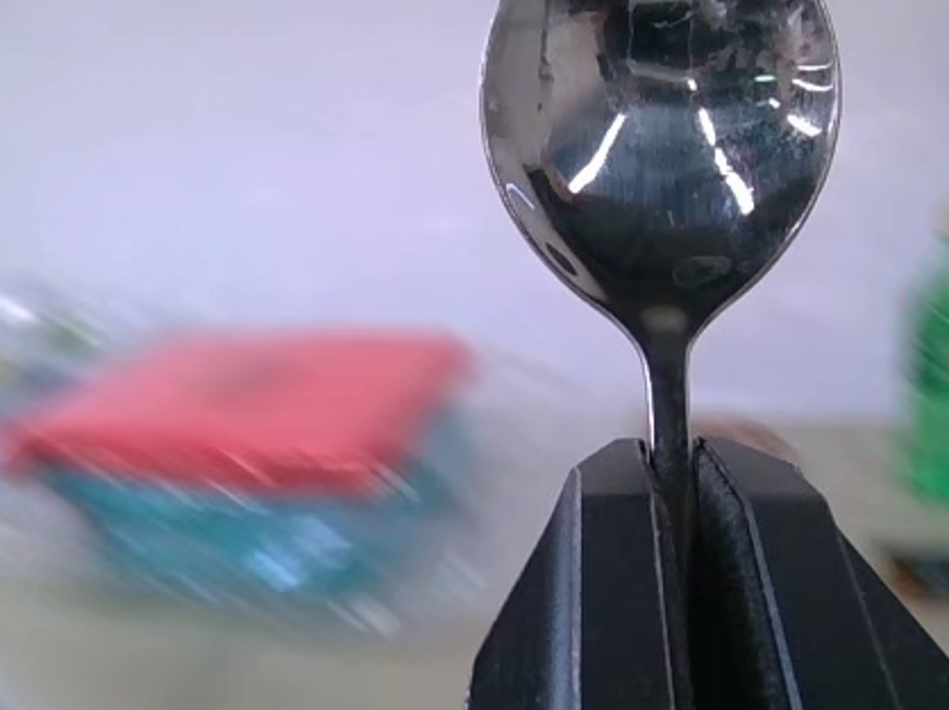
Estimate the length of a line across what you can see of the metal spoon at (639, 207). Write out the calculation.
Physical span ≈ 3.8 cm
Endpoints: (486, 150), (775, 258)
Span in pixels = sqrt((775 - 486)^2 + (258 - 150)^2) = 309 px
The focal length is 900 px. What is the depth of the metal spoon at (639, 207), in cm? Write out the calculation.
Depth = focal length * physical span / span in pixels = 900 * 3.8 / 309 = 11.1 cm
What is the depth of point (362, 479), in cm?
44.6
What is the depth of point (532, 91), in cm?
10.8
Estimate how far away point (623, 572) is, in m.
0.069
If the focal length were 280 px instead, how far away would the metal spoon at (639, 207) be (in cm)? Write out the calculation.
Depth = focal length * physical span / span in pixels = 280 * 3.8 / 309 = 3.4 cm
